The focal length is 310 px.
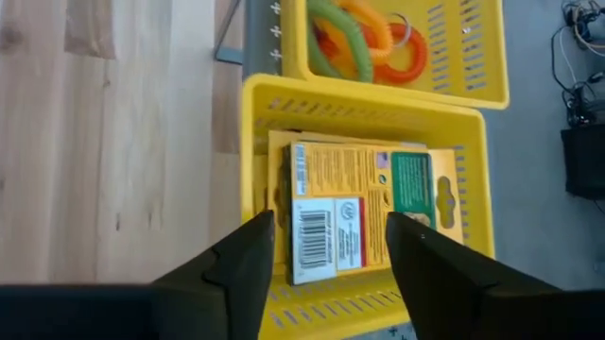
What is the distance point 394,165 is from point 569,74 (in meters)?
3.139

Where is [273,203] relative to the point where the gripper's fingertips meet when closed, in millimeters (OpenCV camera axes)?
(-25, -2, 43)

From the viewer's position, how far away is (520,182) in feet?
6.421

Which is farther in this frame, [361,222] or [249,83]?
[361,222]

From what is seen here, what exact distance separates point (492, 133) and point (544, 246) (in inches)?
33.05

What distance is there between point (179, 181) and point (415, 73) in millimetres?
241

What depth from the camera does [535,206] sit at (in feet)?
6.553

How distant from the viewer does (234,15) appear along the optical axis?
35.1cm

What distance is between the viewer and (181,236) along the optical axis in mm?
305

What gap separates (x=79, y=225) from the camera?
0.886 feet

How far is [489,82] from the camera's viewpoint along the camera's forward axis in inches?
8.03

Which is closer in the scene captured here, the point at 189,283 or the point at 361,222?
the point at 189,283

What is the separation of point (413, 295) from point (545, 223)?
253.2 cm

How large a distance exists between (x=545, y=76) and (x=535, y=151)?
2.107 ft

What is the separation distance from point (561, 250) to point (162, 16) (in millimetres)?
2708

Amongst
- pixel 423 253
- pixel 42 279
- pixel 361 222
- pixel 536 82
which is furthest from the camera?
pixel 536 82

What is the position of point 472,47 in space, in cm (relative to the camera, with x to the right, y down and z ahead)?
(11.9, -8.7, 21.4)

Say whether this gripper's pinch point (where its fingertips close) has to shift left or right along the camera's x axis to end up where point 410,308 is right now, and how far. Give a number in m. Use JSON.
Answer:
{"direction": "right", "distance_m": 0.020}

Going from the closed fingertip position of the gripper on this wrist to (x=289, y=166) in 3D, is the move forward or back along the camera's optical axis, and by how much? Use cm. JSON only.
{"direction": "forward", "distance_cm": 4.3}

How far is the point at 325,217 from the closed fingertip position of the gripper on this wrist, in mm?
48

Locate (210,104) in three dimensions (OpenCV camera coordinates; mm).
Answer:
(-100, -72, 329)

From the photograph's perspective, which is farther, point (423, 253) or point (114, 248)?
point (114, 248)

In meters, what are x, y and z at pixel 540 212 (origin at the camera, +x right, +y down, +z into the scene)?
(1.570, 0.272, 2.008)

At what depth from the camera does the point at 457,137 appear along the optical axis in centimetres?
19.3

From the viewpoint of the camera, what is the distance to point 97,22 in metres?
0.290

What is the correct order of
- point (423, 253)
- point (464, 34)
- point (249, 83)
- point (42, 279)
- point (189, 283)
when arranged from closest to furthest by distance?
point (189, 283) → point (423, 253) → point (249, 83) → point (464, 34) → point (42, 279)

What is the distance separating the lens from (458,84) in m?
0.221
